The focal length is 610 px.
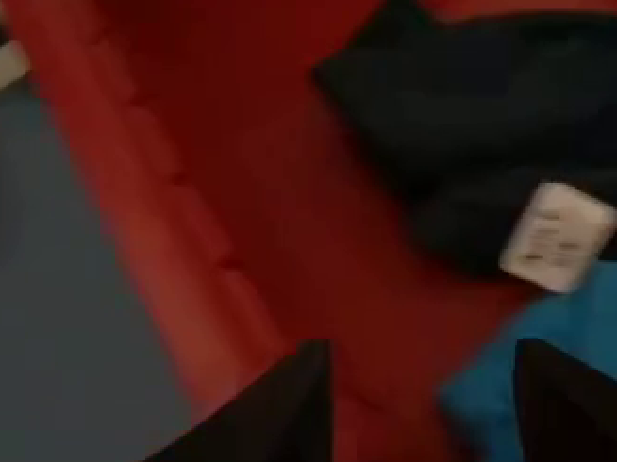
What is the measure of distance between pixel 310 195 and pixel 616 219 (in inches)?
7.08

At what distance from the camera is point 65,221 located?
0.486 meters

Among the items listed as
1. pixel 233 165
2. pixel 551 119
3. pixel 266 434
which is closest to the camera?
pixel 266 434

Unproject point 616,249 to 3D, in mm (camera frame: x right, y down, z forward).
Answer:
(157, 10, 301)

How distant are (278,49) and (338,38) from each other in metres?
0.043

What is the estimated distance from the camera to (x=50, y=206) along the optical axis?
495 mm

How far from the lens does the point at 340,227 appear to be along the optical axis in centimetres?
37.7

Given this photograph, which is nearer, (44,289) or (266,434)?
(266,434)

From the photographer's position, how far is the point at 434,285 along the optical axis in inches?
13.67

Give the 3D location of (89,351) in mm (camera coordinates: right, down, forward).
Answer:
(-153, 85, 439)

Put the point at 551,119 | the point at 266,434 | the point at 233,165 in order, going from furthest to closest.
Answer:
1. the point at 233,165
2. the point at 551,119
3. the point at 266,434

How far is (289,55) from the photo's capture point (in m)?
0.429

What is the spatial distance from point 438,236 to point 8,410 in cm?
32.7

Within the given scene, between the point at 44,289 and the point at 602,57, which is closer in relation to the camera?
the point at 602,57

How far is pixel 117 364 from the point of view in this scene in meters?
0.429

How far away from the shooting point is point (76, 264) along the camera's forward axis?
0.469 metres

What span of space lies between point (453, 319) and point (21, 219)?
1.143ft

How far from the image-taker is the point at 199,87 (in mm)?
438

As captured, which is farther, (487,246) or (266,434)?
(487,246)

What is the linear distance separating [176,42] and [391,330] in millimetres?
260

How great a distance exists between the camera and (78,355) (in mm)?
440

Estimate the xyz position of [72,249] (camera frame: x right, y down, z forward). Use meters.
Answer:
(-0.176, 0.015, 0.475)

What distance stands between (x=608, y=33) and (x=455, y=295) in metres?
0.167
